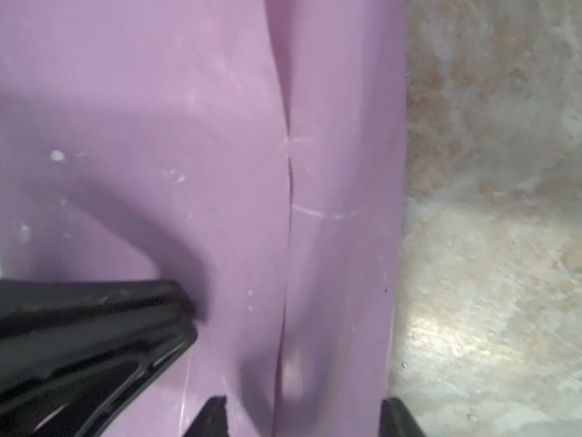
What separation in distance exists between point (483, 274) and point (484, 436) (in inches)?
2.72

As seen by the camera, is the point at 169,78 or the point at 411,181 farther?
the point at 411,181

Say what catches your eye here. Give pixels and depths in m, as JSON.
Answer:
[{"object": "paper", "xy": [123, 77], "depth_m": 0.081}]

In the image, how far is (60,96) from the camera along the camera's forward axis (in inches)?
3.58

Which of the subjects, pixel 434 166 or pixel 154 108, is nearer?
pixel 154 108

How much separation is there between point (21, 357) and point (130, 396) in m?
0.031

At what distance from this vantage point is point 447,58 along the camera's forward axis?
0.128m

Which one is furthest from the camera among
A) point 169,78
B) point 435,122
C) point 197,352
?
point 435,122

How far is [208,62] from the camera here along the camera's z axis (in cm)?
7.0

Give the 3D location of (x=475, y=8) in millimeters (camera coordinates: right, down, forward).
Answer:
(63, -67, 121)

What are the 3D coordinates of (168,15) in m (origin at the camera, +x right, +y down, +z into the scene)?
(-0.023, -0.037, 0.071)

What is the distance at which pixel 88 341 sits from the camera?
3.43 inches

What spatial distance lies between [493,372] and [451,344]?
0.018 m

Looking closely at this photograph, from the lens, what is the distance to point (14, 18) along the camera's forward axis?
3.41 inches

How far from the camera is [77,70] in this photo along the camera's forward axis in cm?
8.6

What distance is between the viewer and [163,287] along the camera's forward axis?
98 mm

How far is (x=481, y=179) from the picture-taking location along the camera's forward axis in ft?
0.437
